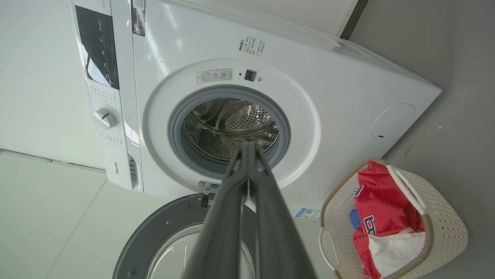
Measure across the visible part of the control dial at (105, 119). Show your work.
Actual size ≈ 5.1 cm
Opposite edges: (99, 109), (110, 127)
Size in pixels = √((110 − 99)² + (127 − 109)²) = 21 px
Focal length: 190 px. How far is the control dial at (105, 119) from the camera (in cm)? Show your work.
Distance = focal length × actual size / size in pixels = 190 × 5.1 / 21 = 46.1 cm
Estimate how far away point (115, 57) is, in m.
0.390
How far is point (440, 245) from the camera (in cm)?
31.5
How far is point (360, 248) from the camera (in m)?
0.473
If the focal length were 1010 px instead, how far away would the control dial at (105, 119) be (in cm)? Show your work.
Distance = focal length × actual size / size in pixels = 1010 × 5.1 / 21 = 245.3 cm
